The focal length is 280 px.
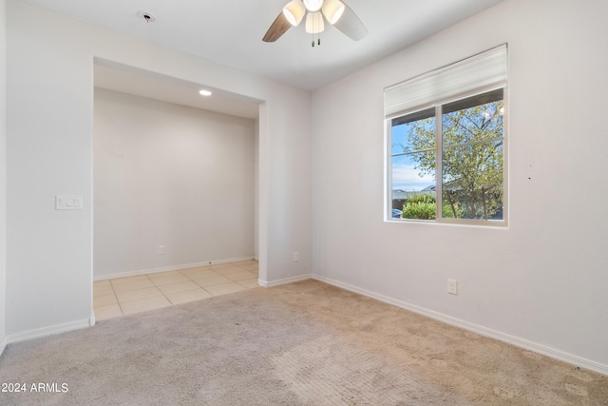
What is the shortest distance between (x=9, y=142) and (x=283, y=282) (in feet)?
9.57

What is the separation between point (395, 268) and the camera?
293 cm

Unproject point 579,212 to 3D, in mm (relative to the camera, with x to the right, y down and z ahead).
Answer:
(1789, 62, 1829)

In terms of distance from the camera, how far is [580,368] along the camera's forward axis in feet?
5.93

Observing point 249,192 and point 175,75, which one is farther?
point 249,192

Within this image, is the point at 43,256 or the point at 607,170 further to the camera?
the point at 43,256

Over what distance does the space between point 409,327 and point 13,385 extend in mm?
2692

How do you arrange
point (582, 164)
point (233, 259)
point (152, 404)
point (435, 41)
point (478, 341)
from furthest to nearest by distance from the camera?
point (233, 259), point (435, 41), point (478, 341), point (582, 164), point (152, 404)

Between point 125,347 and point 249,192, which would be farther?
point 249,192

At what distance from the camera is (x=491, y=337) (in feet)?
7.24

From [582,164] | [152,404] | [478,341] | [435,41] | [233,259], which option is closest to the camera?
[152,404]

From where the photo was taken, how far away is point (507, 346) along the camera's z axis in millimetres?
2076

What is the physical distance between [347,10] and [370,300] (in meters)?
2.64

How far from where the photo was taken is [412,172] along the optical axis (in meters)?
2.90

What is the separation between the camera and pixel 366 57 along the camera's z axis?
3.00 meters

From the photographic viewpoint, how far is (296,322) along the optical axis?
8.23ft

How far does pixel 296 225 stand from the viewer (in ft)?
12.6

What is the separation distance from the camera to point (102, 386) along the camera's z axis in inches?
64.1

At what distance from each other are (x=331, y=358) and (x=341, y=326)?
1.71ft

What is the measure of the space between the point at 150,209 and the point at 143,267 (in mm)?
879

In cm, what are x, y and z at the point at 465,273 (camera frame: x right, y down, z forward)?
(137, 59, 238)

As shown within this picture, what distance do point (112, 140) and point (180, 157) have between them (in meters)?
0.94

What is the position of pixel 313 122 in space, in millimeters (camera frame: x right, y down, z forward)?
(139, -1127, 3938)
